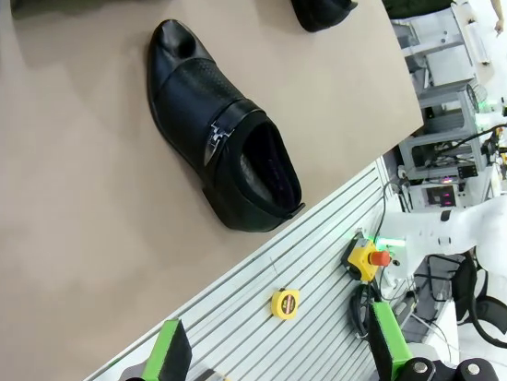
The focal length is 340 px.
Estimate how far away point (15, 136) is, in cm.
24.2
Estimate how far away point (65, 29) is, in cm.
26.6
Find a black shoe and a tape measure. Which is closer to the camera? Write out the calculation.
Black shoe: at (228, 138), depth ≈ 31.8 cm
Tape measure: at (285, 300), depth ≈ 64.7 cm
Compare the depths: 31.8 < 64.7
Answer: black shoe
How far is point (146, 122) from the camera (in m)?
0.341
